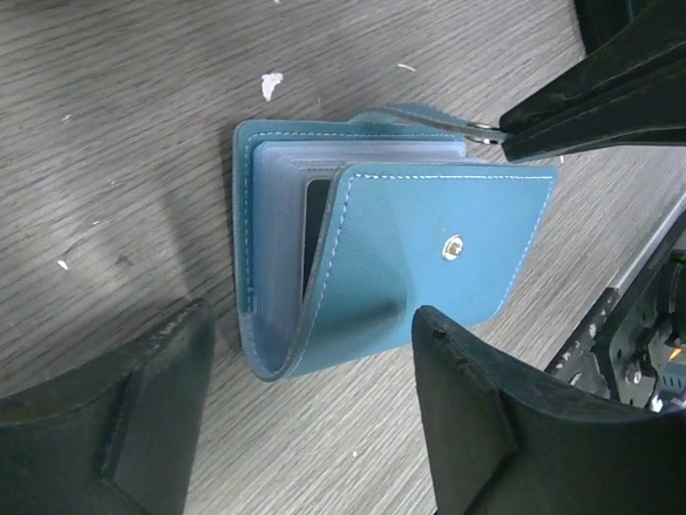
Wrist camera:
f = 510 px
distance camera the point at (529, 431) approx. 6.8 centimetres
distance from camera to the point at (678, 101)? approx. 9.8 centimetres
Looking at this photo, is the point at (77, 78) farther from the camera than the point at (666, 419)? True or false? true
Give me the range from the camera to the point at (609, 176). approx. 31.7 centimetres
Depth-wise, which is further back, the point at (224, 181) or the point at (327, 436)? the point at (327, 436)
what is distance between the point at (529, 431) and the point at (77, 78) approx. 12.7 centimetres
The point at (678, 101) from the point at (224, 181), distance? approx. 11.3 centimetres
